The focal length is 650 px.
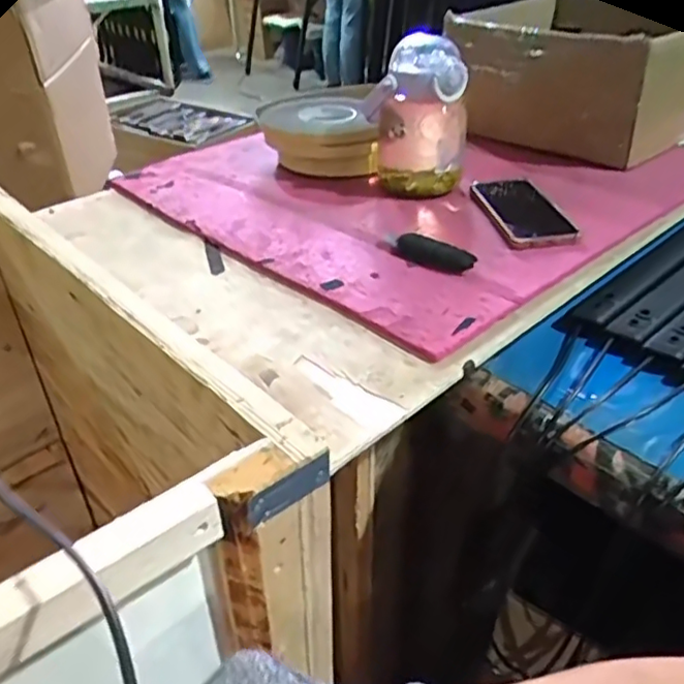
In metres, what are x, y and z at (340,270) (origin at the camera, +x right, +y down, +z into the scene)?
(-0.002, -0.074, 0.664)

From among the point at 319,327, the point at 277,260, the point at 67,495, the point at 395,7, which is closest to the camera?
the point at 319,327

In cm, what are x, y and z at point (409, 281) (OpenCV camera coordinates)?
(6.6, -5.9, 63.7)

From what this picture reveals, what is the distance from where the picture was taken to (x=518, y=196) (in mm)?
879

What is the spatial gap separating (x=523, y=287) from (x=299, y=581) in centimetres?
35.3

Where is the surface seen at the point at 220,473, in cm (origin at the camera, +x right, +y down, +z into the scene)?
(-6.9, 7.4, 36.6)

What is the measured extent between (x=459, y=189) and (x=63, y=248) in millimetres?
467

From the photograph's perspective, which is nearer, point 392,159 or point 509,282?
point 509,282

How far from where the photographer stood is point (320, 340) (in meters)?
0.58

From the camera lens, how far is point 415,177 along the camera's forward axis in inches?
30.55

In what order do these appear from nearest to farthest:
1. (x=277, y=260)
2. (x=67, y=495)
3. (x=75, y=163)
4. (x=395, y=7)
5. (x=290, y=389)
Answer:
1. (x=290, y=389)
2. (x=277, y=260)
3. (x=67, y=495)
4. (x=75, y=163)
5. (x=395, y=7)

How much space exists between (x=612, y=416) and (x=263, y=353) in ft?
1.02

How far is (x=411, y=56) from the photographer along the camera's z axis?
72.4 cm

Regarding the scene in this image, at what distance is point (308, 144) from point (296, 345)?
1.114 feet

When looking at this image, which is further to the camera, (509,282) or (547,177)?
(547,177)

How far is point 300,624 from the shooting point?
0.47 meters

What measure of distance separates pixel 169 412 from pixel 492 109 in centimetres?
64.5

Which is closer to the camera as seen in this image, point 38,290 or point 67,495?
point 38,290

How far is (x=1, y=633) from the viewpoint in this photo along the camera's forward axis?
29.5 cm

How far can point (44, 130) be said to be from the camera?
1064mm

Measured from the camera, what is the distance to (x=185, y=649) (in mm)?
415

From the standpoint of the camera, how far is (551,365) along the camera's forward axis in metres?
0.70

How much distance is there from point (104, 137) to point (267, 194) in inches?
33.47
